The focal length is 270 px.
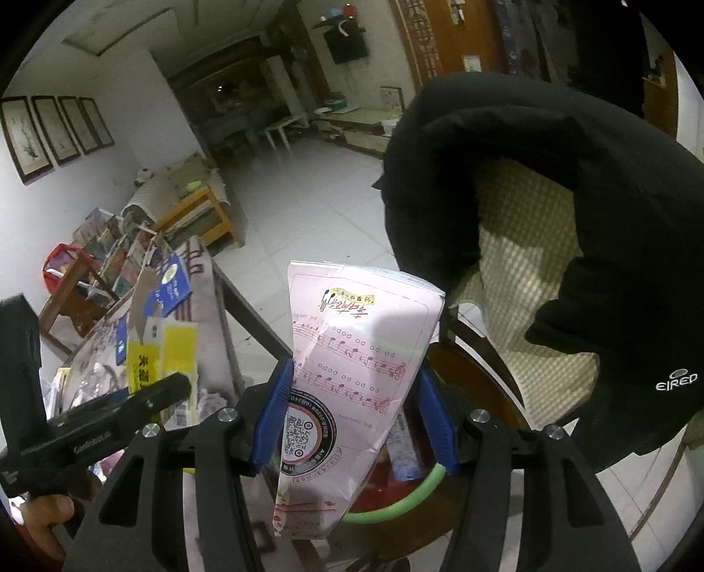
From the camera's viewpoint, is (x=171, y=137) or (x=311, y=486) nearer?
(x=311, y=486)

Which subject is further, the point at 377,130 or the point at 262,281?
the point at 377,130

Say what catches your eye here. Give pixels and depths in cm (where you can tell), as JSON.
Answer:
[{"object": "green-rimmed bin", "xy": [396, 502]}, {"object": "pink carton", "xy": [352, 378], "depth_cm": 10.7}]

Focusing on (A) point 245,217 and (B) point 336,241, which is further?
(A) point 245,217

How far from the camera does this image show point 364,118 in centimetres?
234.7

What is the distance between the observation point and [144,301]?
144 mm

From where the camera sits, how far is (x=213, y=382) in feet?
1.068

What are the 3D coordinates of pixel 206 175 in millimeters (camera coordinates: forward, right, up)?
(2714, -1775, 1480)

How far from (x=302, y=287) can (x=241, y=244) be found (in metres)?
2.113

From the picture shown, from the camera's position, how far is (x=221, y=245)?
215.7 centimetres

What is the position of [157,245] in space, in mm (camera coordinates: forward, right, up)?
(1472, -1324, 351)

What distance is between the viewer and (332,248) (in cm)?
166.9

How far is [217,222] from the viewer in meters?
1.890

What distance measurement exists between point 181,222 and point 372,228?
1470 mm

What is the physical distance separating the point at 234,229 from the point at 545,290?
2077 mm

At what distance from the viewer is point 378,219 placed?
1.736 m

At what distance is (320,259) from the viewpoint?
162.7cm

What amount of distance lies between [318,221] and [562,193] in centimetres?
183.3
